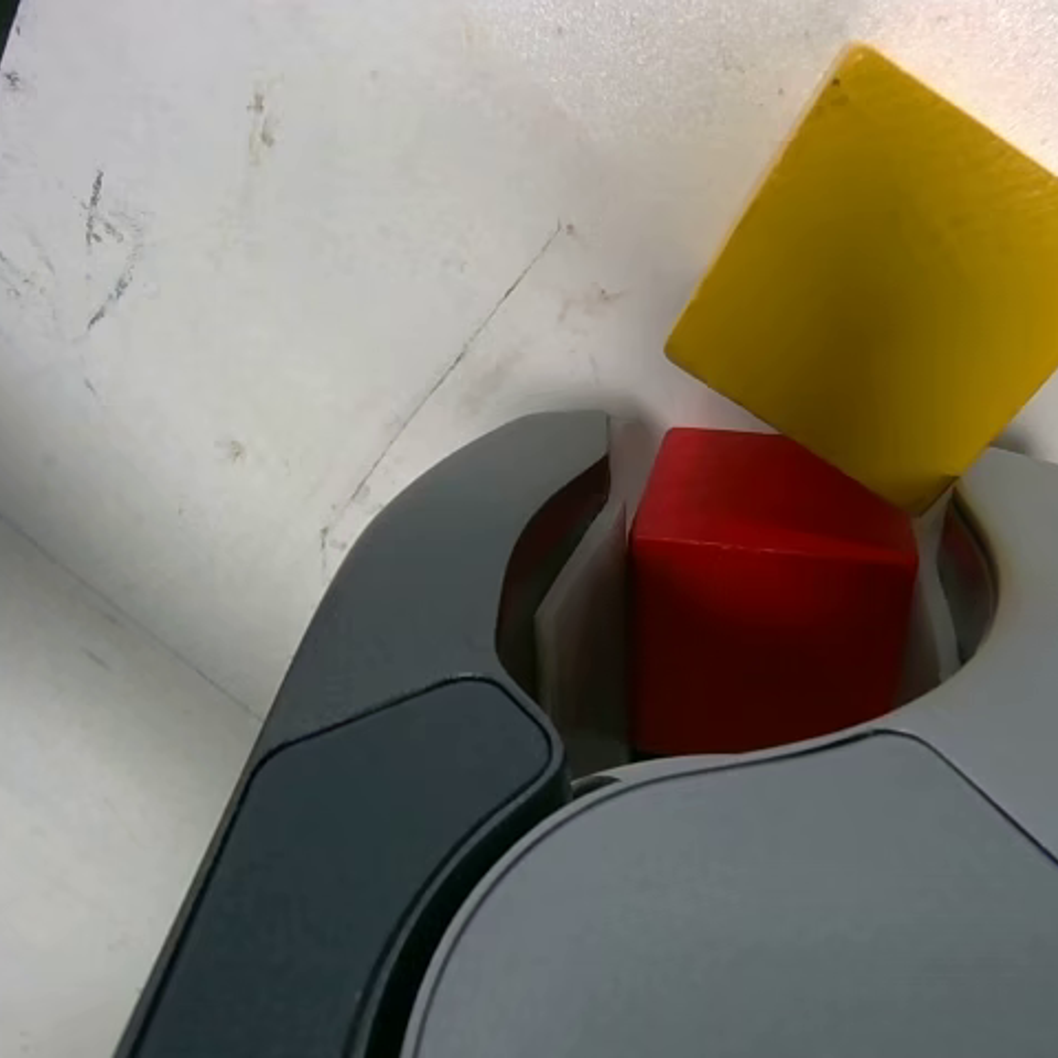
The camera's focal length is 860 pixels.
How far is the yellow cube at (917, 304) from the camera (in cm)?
9.9
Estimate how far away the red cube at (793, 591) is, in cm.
10.8
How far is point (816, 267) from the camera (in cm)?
9.9
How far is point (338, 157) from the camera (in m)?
0.138
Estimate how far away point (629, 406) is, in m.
0.150
